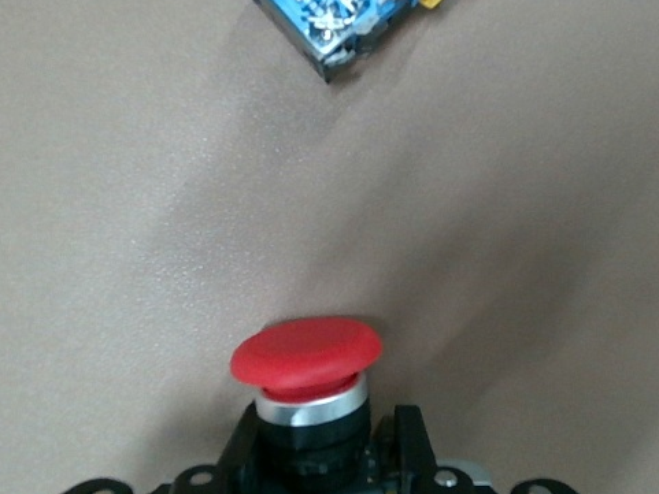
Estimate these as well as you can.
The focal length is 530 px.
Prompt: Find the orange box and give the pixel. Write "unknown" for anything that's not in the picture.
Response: unknown

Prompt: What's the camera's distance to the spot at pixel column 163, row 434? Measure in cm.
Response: 15.9 cm.

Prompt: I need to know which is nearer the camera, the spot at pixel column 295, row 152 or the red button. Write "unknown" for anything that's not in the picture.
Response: The red button.

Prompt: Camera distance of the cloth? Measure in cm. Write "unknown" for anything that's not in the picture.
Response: unknown

